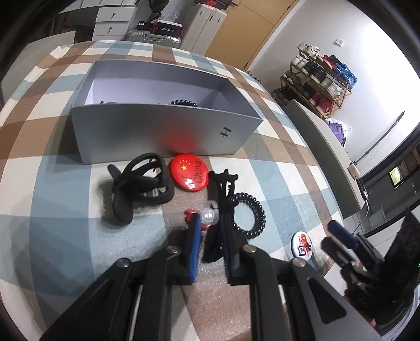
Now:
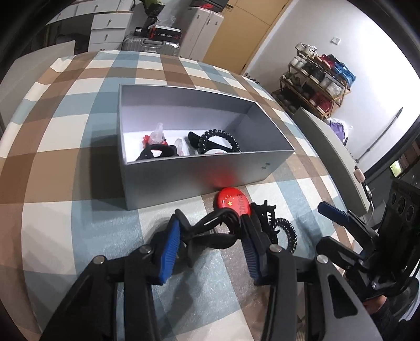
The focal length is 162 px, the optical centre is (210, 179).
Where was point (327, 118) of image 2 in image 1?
[327, 119]
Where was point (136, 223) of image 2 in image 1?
[88, 175]
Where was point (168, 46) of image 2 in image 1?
[169, 40]
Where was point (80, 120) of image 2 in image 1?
[66, 95]
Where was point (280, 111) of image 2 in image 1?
[271, 101]
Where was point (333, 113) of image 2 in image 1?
[333, 114]
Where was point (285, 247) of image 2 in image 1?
[250, 227]
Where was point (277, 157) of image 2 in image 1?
[239, 123]
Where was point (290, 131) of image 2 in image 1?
[278, 119]
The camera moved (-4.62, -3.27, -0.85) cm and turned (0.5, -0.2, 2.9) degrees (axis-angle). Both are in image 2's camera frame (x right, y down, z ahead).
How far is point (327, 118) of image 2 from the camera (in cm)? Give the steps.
Same point in image 1: (327, 119)
Lens distortion: too large to triangulate
Estimated depth ≈ 111.9 cm
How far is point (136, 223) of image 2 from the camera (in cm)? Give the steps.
Same point in image 1: (88, 175)
Lens distortion: too large to triangulate
Estimated depth ≈ 12.1 cm
